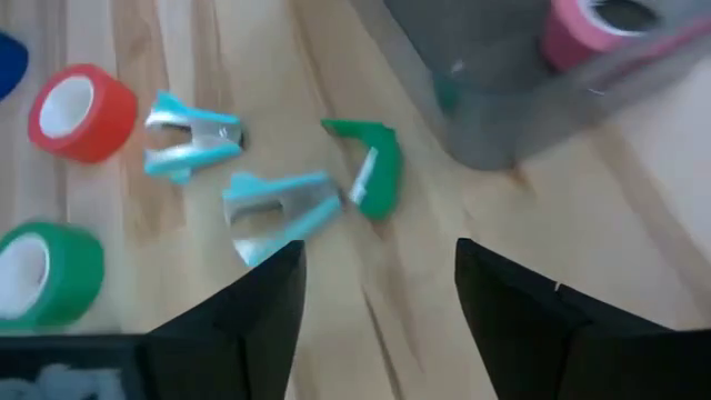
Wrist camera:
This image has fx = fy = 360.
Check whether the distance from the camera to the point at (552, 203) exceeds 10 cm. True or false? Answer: true
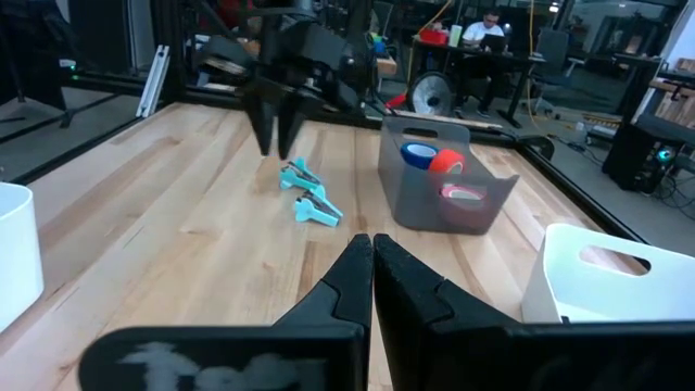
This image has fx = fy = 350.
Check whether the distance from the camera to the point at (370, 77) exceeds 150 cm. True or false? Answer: false
